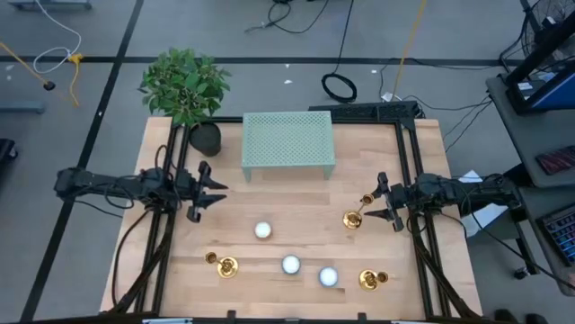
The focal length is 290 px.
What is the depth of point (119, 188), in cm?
83.9
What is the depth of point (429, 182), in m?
0.776
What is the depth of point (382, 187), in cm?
87.4
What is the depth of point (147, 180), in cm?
77.4
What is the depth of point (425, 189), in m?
0.769
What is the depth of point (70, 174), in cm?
86.1
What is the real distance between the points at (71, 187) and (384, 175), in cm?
92.8
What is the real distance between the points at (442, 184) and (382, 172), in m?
0.172
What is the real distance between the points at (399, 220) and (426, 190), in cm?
11.4
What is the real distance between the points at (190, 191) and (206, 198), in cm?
5.2
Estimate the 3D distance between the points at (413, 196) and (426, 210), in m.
0.110
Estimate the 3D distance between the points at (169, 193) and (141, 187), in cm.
9.0
